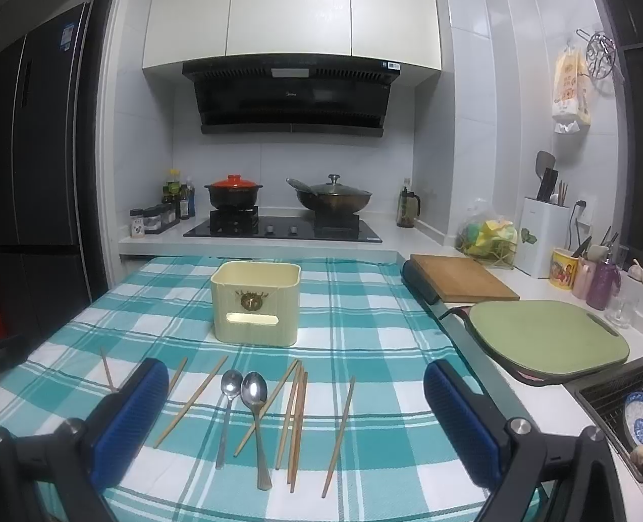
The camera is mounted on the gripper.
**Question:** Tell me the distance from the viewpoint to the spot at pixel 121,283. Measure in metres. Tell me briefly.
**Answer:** The distance between the lens and the spot at pixel 121,283 is 0.770 m.

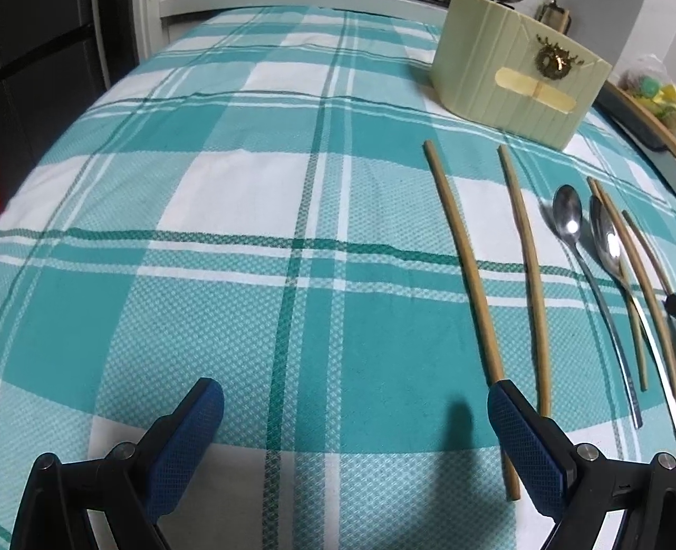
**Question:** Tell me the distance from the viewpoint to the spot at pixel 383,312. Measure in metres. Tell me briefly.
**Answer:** The distance between the lens and the spot at pixel 383,312 is 0.142 m.

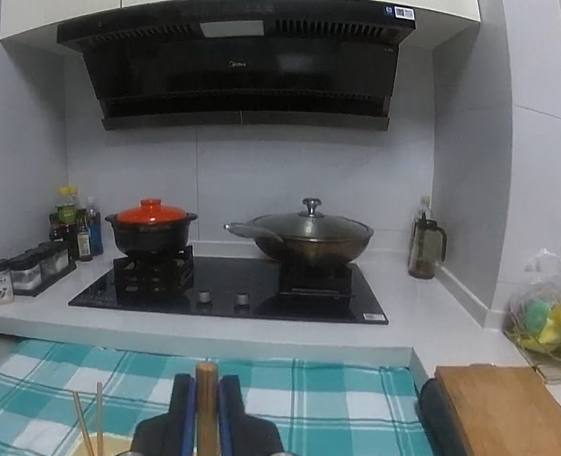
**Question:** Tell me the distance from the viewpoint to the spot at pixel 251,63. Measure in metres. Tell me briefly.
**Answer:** The distance between the lens and the spot at pixel 251,63 is 1.010 m.

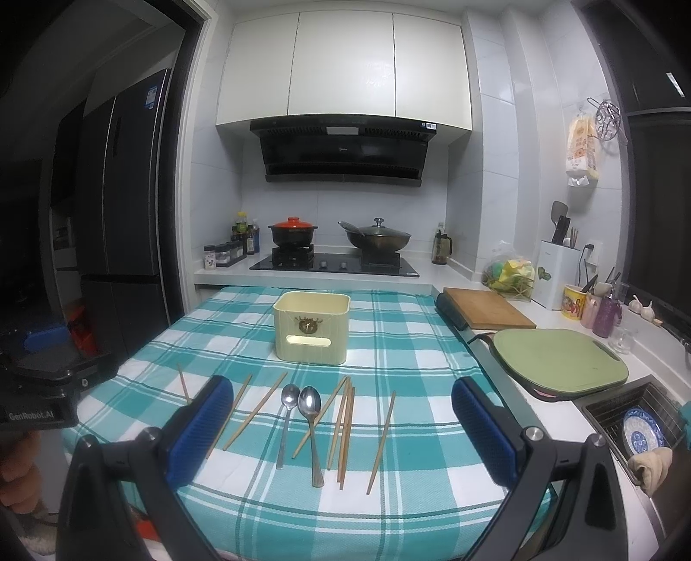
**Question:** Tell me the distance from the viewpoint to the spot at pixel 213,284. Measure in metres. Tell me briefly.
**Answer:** The distance between the lens and the spot at pixel 213,284 is 1.062 m.

